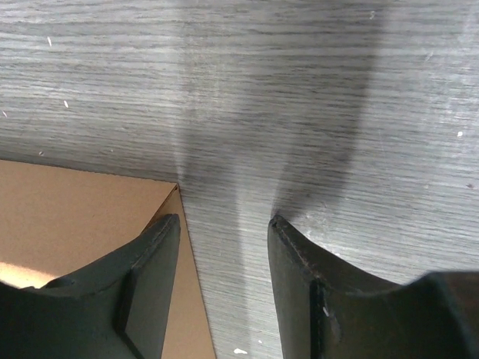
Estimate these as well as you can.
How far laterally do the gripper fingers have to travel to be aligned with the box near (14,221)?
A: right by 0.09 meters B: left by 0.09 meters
B
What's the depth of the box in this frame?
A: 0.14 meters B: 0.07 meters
A
